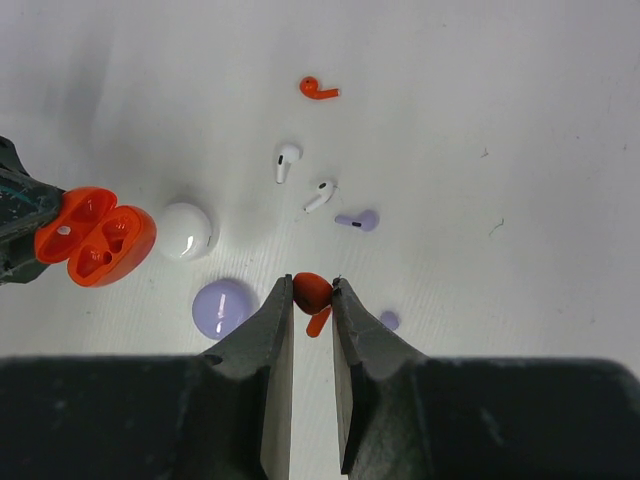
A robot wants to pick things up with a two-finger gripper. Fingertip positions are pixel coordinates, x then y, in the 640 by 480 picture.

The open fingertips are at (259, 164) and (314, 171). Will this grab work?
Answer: Yes

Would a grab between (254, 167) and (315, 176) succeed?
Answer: Yes

